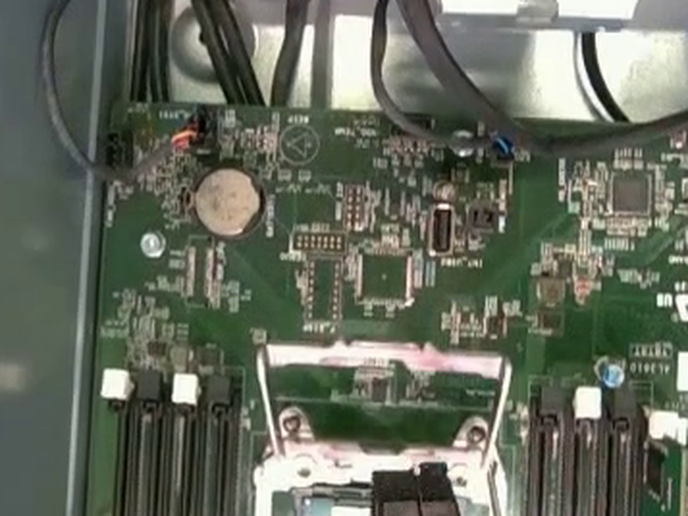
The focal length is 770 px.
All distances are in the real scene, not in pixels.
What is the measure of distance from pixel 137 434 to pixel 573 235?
14.5 cm

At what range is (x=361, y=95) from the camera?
0.247 m

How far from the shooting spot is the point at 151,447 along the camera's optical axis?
0.239 metres

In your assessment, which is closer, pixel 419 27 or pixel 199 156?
pixel 419 27

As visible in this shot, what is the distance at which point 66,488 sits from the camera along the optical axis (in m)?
0.235

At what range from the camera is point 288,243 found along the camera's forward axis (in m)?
0.238

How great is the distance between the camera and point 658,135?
0.725ft

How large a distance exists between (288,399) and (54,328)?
71mm

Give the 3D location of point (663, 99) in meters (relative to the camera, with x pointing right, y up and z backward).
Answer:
(0.103, 0.051, -0.240)

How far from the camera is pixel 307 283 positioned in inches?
9.36

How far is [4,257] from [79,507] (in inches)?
3.64

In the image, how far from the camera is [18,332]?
0.653ft

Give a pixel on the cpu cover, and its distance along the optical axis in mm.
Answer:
(384,353), 237 mm

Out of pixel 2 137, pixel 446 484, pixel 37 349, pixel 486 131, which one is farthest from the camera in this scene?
pixel 486 131

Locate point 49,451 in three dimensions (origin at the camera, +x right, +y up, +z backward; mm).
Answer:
(-83, -54, -223)

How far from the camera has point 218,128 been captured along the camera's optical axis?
238 mm

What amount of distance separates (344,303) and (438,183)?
0.153ft
